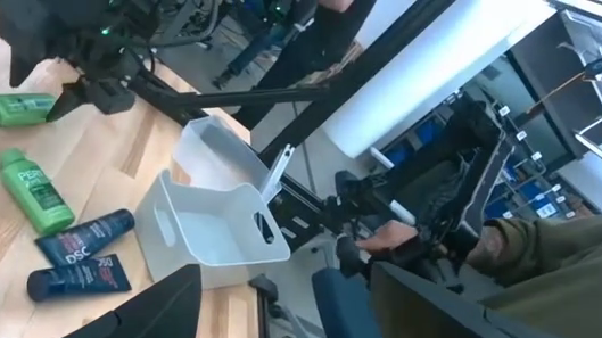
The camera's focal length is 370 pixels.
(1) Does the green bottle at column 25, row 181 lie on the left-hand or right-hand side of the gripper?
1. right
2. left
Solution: 2.
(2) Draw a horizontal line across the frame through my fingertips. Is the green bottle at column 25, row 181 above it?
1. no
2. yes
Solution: 2.
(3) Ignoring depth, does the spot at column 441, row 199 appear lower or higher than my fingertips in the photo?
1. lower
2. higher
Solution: 2.
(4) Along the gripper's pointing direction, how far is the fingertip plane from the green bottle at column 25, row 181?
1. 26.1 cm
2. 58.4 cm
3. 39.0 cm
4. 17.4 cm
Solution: 1.
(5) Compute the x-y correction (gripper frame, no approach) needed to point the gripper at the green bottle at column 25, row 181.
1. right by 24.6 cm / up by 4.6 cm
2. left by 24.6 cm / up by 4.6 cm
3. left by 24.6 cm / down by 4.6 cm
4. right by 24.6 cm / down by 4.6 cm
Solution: 3.
